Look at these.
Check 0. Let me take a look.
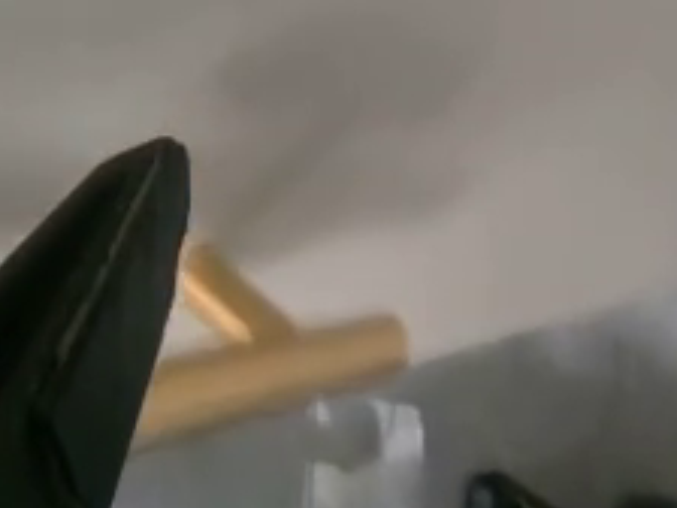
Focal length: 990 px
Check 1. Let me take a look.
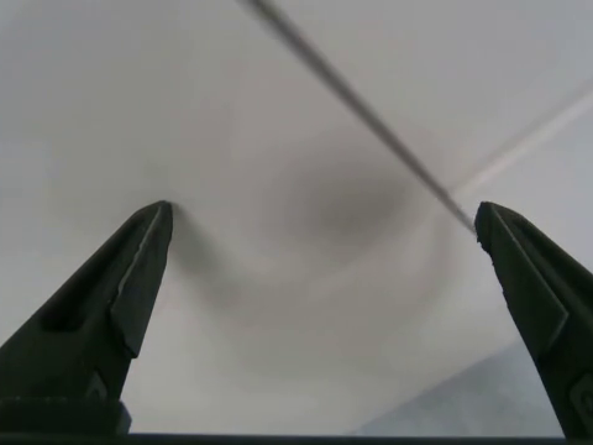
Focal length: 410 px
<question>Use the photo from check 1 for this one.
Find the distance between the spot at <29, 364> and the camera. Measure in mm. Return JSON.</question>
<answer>{"result_mm": 75}</answer>
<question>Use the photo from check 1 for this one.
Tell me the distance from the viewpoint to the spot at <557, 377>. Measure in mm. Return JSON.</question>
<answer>{"result_mm": 93}</answer>
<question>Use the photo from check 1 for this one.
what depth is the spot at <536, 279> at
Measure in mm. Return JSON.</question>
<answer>{"result_mm": 103}</answer>
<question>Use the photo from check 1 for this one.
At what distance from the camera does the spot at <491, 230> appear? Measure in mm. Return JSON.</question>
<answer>{"result_mm": 130}</answer>
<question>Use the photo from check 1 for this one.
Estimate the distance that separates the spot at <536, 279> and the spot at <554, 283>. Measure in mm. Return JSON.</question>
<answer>{"result_mm": 5}</answer>
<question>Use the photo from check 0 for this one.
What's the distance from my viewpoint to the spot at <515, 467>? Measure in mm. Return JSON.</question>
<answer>{"result_mm": 795}</answer>
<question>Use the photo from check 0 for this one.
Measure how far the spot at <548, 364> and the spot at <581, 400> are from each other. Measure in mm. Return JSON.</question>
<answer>{"result_mm": 39}</answer>
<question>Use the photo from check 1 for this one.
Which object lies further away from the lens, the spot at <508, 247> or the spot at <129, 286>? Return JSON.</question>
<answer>{"result": "spot at <508, 247>"}</answer>
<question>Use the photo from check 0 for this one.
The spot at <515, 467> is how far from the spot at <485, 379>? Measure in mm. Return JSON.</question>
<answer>{"result_mm": 74}</answer>
